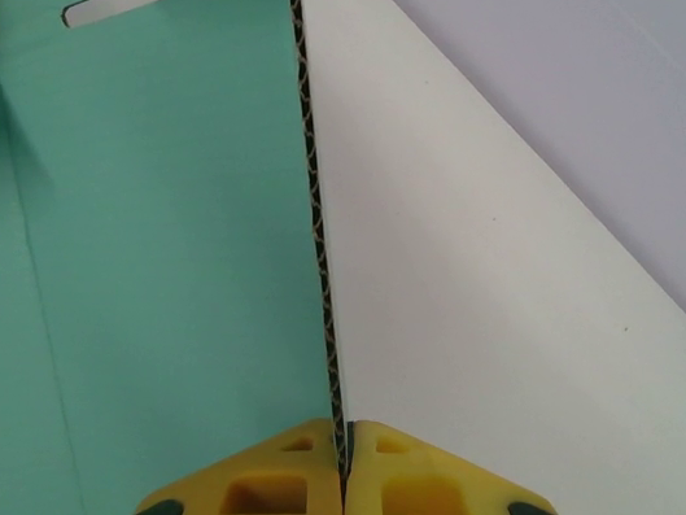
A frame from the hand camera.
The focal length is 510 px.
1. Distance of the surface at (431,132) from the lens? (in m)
0.388 m
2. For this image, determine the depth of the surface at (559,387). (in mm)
318 mm
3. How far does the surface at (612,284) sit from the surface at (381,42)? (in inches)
10.6 in
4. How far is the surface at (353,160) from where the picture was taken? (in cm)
33.6 cm
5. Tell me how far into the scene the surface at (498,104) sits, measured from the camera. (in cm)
45.4 cm
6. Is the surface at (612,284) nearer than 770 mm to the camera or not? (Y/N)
Y
